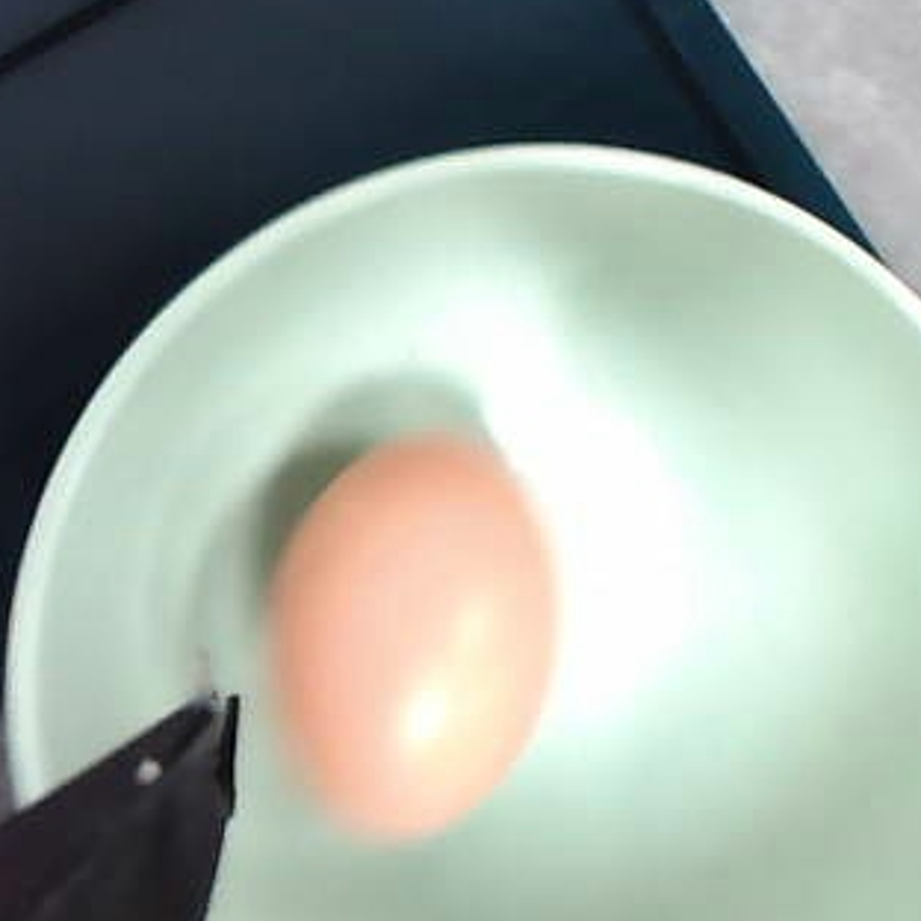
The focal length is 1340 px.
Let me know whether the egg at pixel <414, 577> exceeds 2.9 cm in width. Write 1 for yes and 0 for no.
1
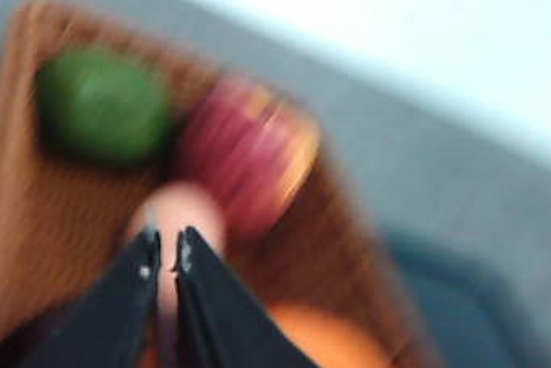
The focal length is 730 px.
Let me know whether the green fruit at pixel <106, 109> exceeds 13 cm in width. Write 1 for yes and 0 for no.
0
